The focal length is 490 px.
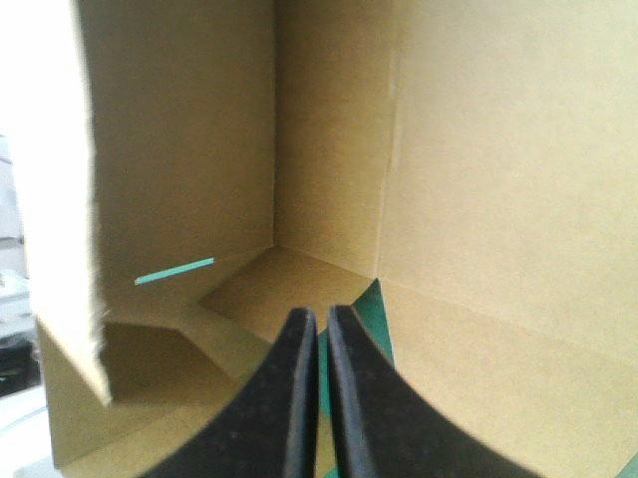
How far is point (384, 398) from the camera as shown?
0.253ft

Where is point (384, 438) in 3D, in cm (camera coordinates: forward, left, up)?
(6.6, -0.9, -3.0)

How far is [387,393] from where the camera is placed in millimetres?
79

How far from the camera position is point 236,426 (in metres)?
0.07

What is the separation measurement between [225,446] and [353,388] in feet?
0.08

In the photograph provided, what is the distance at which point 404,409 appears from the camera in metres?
0.07

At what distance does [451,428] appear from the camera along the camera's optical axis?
2.73 inches

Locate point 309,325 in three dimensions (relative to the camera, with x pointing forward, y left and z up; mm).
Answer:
(107, 1, -24)

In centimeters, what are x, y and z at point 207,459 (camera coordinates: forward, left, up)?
(6.2, 1.3, -3.1)

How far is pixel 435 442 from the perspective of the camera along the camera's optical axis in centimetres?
6.5

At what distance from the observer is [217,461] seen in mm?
62

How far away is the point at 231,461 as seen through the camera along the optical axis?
61mm

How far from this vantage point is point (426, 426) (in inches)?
2.73
